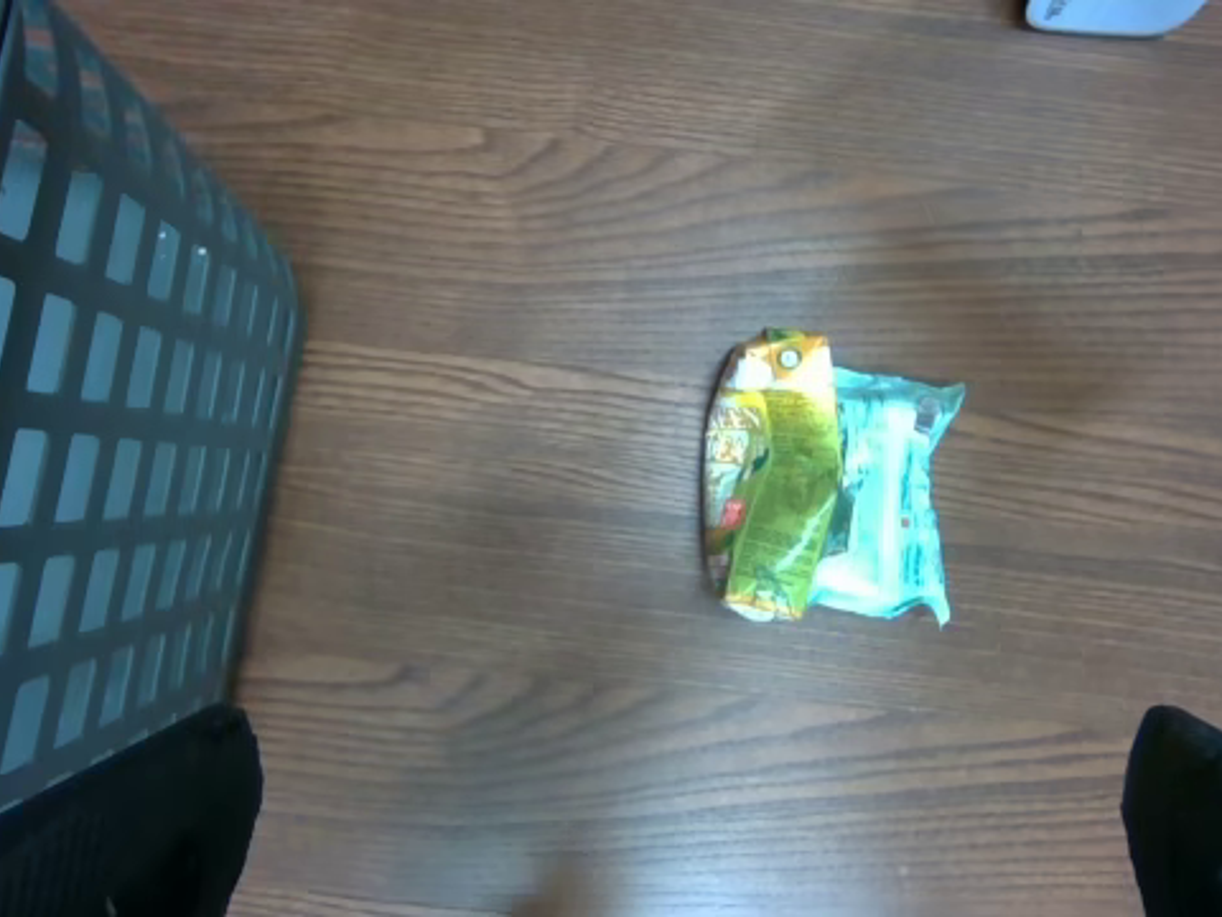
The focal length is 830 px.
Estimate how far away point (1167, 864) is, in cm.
8.1
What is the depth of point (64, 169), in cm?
21.2
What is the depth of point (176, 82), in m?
0.438
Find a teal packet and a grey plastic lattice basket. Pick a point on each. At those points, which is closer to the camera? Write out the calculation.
Teal packet: at (882, 571), depth ~ 40.1 cm
Grey plastic lattice basket: at (82, 309), depth ~ 23.0 cm
Depths: 23.0 < 40.1
Closer to the camera: grey plastic lattice basket
